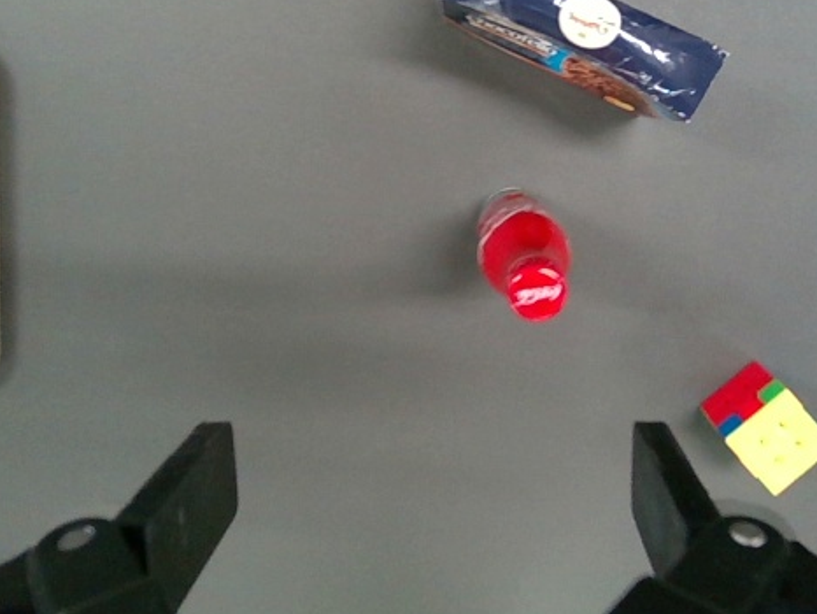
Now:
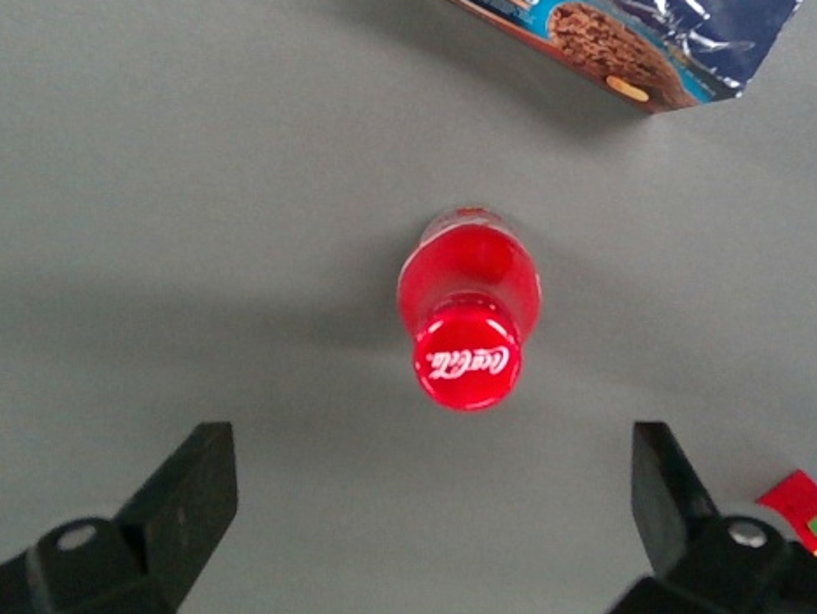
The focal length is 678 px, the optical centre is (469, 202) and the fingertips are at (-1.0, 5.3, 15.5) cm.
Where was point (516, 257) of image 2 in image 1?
[552, 228]
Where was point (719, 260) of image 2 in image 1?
[691, 217]
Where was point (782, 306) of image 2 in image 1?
[737, 246]
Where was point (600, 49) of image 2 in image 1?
[599, 82]
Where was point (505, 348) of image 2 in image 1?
[557, 286]
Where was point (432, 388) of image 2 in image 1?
[517, 311]
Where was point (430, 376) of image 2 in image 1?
[516, 304]
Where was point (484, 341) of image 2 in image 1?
[544, 284]
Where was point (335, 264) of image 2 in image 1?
[417, 237]
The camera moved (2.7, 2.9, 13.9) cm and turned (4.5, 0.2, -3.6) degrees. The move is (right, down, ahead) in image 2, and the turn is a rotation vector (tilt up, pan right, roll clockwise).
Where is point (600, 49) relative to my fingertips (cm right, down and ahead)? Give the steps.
Same point in image 1: (599, 82)
Lens distortion: small
Corrected for the turn = (599, 82) rotated by (-4.5, -0.2, 3.6) degrees = (601, 144)
Parallax in y = 144 - 49 = 95 px
Pixels from centre = 144 - 202 = -58 px
Depth = (focal length · move down - pixels from centre · move ahead) / parallax = (678 · 2.9 - (-58) · 13.9) / 95 = (1966.2 - (-806.2)) / 95 = 2772.4 / 95 = 29.2 cm
Right of the camera = (x - centre x) · depth / focal length = (600 - 469) · 29.2 / 678 = 5.6 cm
Down from the camera = (y - centre y) · depth / focal length = (49 - 202) · 29.2 / 678 = -6.6 cm
From the fingertips = (right, down, depth) - fingertips = (5.6, -6.6, 29.2) - (-1.0, 5.3, 15.5) = (6.6, -11.9, 13.7) cm
If I closed now, would that point be between the fingertips? no
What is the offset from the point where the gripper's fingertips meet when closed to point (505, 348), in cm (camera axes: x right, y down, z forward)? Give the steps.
Same point in image 1: (557, 286)
Lens distortion: small
Corrected for the turn = (557, 286) rotated by (-4.5, -0.2, 3.6) degrees = (549, 346)
Parallax in x = 549 - 505 = 44 px
Pixels from centre = 549 - 469 = 80 px
Depth = (focal length · move right - pixels from centre · move ahead) / parallax = (678 · 2.7 - 80 · 13.9) / 44 = (1830.6 - 1112) / 44 = 718.6 / 44 = 16.3 cm
Right of the camera = (x - centre x) · depth / focal length = (505 - 469) · 16.3 / 678 = 0.9 cm
Down from the camera = (y - centre y) · depth / focal length = (348 - 202) · 16.3 / 678 = 3.5 cm
From the fingertips = (right, down, depth) - fingertips = (0.9, 3.5, 16.3) - (-1.0, 5.3, 15.5) = (1.9, -1.8, 0.8) cm
If I closed now, would that point be between the fingertips? maybe
